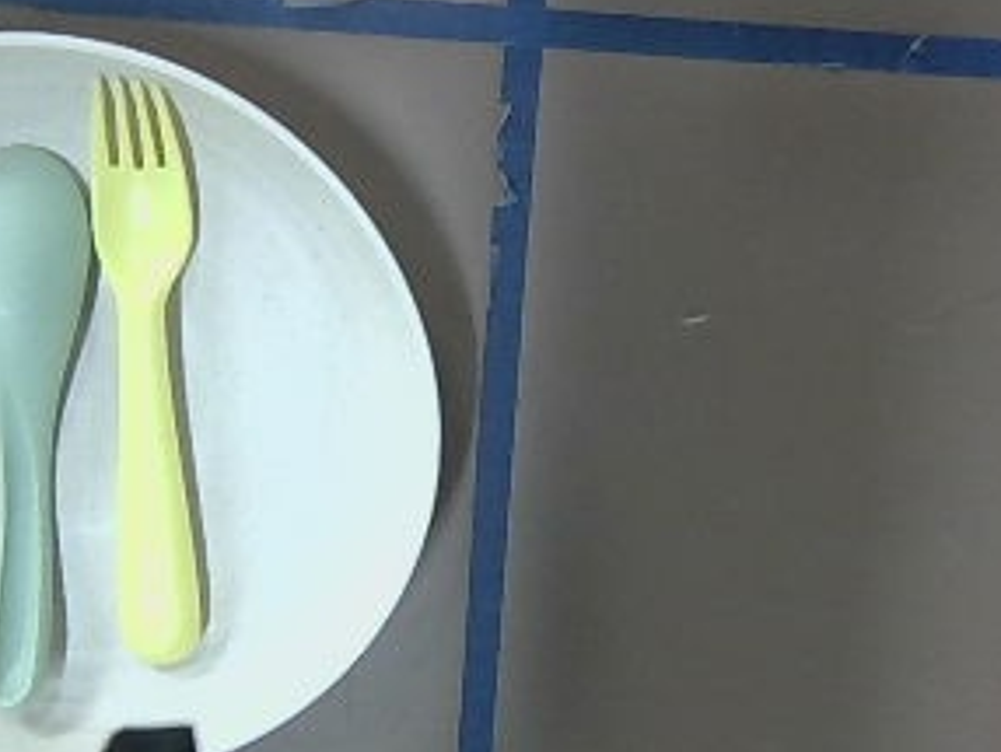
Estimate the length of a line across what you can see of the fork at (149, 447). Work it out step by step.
True size ≈ 15.5 cm
Edge pixels: (140, 81), (155, 661)
Size in pixels = √((155 − 140)² + (661 − 81)²) = 580 px
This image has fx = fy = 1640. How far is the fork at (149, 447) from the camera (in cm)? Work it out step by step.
Distance from the camera = focal length × true size / size in pixels = 1640 × 15.5 / 580 = 43.8 cm
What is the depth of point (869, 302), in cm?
43.2
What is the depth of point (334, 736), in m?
0.47
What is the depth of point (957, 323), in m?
0.43
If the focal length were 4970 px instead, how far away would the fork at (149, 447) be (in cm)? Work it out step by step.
Distance from the camera = focal length × true size / size in pixels = 4970 × 15.5 / 580 = 132.8 cm
